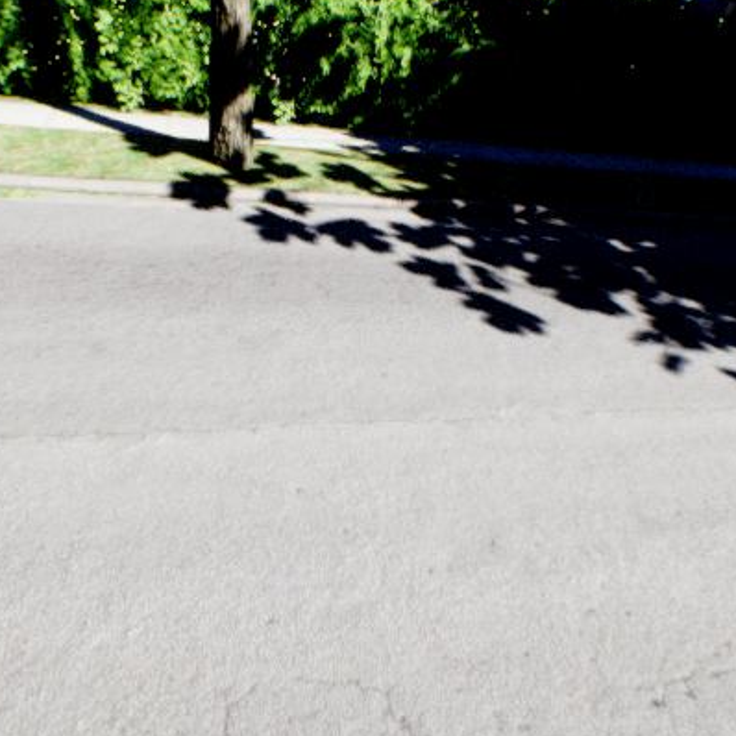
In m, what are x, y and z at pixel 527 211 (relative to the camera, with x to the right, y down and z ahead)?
(2.39, -2.38, 9.12)

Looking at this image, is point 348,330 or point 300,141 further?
point 300,141

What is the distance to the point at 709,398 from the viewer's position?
19.4ft

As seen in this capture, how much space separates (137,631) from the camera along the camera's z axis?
3.08m

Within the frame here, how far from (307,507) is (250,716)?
133 centimetres

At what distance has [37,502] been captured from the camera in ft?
11.7

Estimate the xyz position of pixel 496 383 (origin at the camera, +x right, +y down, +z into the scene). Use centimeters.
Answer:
(115, 14, 548)

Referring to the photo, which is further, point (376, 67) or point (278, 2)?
point (376, 67)

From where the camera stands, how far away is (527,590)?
377cm

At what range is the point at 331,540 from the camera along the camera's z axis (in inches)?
149

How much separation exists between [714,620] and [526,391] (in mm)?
2223

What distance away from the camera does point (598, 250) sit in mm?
8507

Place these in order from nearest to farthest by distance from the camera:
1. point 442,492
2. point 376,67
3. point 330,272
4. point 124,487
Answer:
point 124,487, point 442,492, point 330,272, point 376,67

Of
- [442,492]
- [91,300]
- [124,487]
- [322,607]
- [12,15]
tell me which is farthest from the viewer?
[12,15]

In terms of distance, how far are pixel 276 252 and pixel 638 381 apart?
13.3 feet

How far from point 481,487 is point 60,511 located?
112 inches

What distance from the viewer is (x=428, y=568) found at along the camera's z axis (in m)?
3.75

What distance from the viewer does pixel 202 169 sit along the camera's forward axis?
816 centimetres

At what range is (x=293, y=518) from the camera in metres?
3.85

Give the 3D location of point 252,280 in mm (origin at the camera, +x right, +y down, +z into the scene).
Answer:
(-1241, -936, 6183)

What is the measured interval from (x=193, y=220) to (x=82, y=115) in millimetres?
3918

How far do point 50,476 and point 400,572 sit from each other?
7.65 feet

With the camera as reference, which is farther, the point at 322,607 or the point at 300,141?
the point at 300,141
